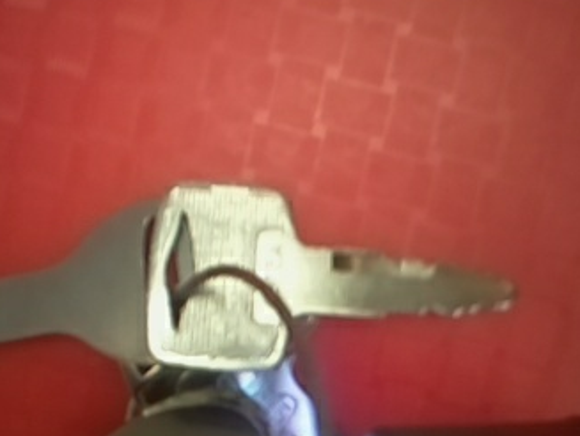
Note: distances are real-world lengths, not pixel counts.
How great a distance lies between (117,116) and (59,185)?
1.3 centimetres

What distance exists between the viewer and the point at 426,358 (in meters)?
0.09

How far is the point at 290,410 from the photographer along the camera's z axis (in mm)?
86

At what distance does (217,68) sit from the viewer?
0.09m

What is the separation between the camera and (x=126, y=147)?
3.40 inches

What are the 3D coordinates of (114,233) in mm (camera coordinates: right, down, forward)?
(-26, 2, 87)

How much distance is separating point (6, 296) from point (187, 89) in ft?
0.13

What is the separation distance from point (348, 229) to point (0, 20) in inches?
2.30

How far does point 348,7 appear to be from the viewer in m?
0.09

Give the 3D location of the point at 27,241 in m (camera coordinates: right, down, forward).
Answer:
(-0.039, 0.003, 0.086)

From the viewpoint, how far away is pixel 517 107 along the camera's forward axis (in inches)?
3.36

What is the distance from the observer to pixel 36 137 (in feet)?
0.28

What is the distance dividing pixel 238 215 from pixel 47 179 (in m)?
0.03

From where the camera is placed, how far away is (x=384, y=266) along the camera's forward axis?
0.284 ft

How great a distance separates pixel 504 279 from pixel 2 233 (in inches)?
2.94

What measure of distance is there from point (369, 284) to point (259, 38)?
0.127 feet

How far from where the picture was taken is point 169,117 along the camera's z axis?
0.09 m

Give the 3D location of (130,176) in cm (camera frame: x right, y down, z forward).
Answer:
(-2.3, -0.6, 8.7)
